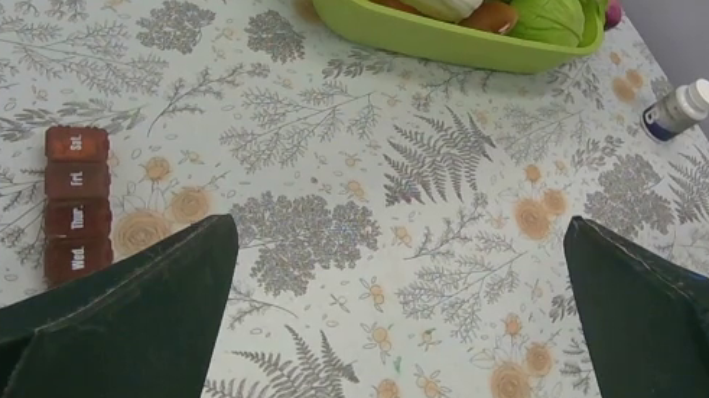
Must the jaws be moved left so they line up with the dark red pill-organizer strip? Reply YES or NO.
YES
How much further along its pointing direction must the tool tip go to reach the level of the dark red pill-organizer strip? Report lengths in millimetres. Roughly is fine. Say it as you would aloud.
One hundred thirty-three millimetres
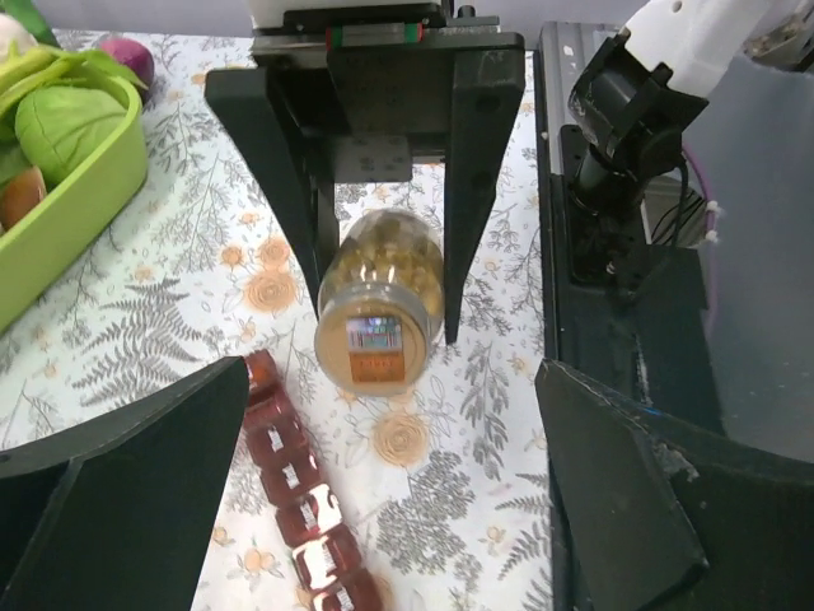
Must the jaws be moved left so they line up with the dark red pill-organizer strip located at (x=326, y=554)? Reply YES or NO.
YES
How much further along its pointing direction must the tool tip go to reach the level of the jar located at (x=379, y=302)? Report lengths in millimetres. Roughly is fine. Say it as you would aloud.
Twenty-four millimetres
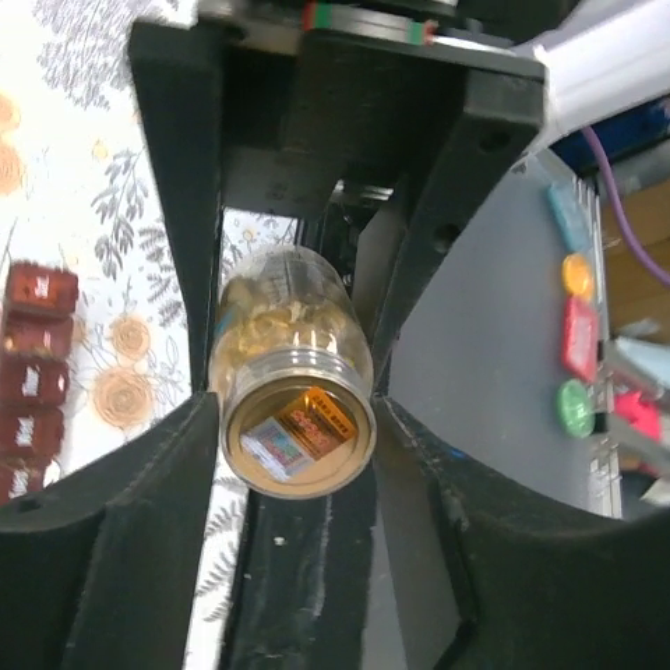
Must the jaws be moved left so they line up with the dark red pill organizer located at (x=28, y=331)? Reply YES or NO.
YES
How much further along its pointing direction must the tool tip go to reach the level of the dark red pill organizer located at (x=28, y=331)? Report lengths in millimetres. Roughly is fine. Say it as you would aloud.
One hundred twenty-three millimetres
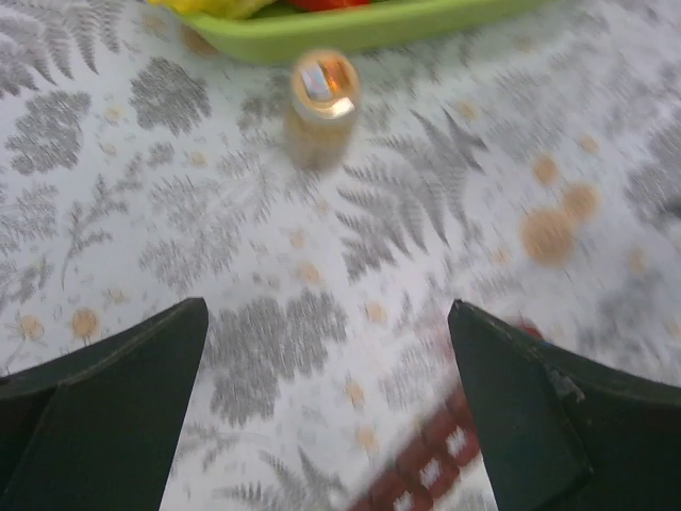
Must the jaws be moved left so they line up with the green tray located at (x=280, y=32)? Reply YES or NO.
YES
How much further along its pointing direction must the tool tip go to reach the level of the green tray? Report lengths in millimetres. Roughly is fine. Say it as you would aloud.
One hundred eighty millimetres
